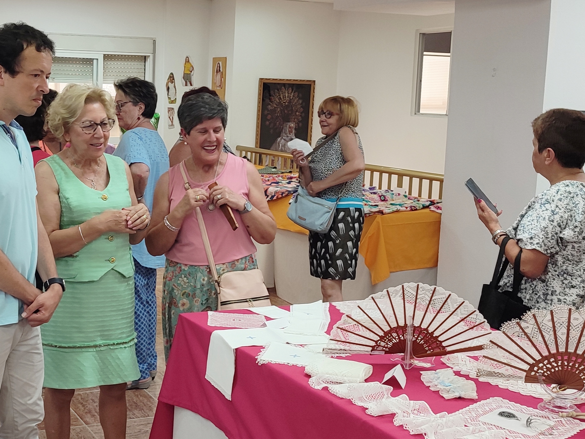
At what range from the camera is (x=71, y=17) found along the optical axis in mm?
9233

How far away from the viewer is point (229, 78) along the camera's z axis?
9630 mm

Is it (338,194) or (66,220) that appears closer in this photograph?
(66,220)

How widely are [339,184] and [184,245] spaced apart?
93.0 inches

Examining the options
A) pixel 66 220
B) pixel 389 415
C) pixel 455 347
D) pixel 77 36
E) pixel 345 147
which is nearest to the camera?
pixel 389 415

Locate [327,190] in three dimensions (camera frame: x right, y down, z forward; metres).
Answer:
(0.22, -0.19, 5.19)

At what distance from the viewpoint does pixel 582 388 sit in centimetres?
187

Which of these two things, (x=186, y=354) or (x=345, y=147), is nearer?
(x=186, y=354)

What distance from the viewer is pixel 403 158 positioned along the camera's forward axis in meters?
9.89

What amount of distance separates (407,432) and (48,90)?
1500 millimetres

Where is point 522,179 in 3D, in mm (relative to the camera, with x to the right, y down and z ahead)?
(1375, -242, 5014)

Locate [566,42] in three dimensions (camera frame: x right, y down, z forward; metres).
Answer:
(1.60, -1.04, 4.92)

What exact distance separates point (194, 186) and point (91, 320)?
1.99 feet

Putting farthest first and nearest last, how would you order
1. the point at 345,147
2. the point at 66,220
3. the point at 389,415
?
the point at 345,147, the point at 66,220, the point at 389,415

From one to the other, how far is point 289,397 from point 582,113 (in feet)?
5.16

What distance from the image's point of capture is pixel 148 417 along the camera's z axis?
3966 millimetres

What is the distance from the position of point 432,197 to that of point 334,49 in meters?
3.76

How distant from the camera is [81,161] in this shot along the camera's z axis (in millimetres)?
2795

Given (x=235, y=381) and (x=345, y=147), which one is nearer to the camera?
(x=235, y=381)

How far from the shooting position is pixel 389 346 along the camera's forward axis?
2.14m

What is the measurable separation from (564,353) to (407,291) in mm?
430

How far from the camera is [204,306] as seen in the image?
291 cm

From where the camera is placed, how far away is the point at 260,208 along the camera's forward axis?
118 inches
